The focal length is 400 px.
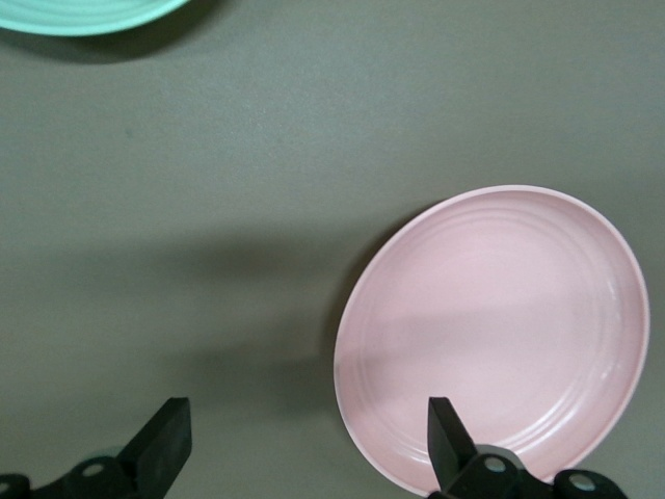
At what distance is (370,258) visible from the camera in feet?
0.779

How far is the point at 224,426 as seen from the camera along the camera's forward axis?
0.794 feet

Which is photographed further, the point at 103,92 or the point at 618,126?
the point at 618,126

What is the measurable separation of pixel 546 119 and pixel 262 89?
166 millimetres

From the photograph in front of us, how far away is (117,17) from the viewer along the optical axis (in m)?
0.179

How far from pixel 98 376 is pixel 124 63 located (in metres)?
0.169

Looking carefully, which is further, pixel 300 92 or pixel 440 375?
pixel 440 375

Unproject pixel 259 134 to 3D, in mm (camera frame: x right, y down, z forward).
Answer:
(-41, -64, 215)

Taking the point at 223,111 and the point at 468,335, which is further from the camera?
the point at 468,335

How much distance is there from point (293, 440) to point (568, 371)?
18.6 cm

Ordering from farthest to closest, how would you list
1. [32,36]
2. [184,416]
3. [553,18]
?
1. [553,18]
2. [32,36]
3. [184,416]

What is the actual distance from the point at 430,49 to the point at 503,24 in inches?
1.77

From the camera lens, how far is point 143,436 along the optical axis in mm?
121

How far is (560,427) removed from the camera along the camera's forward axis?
265mm

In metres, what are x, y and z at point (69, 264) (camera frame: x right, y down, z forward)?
(-0.142, 0.006, 0.212)

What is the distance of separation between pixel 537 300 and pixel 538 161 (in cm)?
8.7

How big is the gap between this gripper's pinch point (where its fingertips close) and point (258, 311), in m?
0.082

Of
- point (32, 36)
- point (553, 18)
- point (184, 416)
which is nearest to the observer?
point (184, 416)

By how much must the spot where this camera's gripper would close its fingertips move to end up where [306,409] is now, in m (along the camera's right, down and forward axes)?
(-0.008, 0.033, 0.084)

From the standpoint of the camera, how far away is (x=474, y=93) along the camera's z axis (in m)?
0.229

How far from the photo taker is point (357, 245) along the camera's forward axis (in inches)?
9.23

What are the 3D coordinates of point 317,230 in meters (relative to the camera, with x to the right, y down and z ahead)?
(-0.010, -0.013, 0.229)

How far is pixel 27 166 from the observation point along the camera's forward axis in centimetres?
20.1

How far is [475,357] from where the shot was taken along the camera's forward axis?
257mm

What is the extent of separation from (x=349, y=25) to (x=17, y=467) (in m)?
0.307

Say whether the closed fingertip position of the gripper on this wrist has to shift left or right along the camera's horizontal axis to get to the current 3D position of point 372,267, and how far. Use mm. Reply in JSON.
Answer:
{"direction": "right", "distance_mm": 29}

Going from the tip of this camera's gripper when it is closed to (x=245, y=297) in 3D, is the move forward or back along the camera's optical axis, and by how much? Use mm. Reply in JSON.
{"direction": "forward", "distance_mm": 66}
